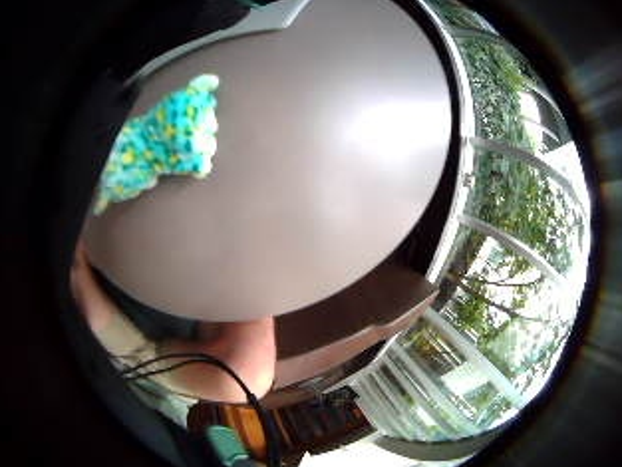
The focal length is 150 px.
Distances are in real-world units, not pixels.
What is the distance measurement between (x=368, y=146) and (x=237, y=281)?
0.934 ft

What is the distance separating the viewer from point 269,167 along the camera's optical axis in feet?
0.532

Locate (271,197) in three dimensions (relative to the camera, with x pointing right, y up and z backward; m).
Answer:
(-0.049, 0.044, -0.179)

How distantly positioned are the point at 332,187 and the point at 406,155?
169 mm

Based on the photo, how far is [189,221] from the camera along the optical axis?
0.499ft

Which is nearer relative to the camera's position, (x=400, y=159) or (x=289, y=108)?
(x=289, y=108)

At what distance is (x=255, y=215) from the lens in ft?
0.595

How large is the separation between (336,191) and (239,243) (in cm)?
15.2

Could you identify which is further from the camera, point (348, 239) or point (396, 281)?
point (396, 281)

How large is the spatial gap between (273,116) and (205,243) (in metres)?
0.175

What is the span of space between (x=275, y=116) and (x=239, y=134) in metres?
0.045

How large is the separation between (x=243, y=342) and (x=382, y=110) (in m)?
0.489

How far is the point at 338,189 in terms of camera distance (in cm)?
20.7

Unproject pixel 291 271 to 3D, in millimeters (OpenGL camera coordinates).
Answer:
(-32, -61, -240)

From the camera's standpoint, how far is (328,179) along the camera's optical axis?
0.639ft

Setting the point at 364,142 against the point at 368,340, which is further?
the point at 368,340

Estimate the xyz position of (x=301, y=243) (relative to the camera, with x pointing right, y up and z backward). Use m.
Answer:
(-0.015, -0.015, -0.223)

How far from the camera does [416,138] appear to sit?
0.707ft

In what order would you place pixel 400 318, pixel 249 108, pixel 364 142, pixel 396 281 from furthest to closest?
pixel 396 281, pixel 400 318, pixel 364 142, pixel 249 108

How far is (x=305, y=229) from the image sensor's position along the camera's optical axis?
0.216 m

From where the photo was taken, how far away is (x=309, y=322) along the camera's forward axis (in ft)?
2.201

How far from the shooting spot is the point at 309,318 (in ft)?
2.271

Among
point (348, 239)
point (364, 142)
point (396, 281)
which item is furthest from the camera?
point (396, 281)
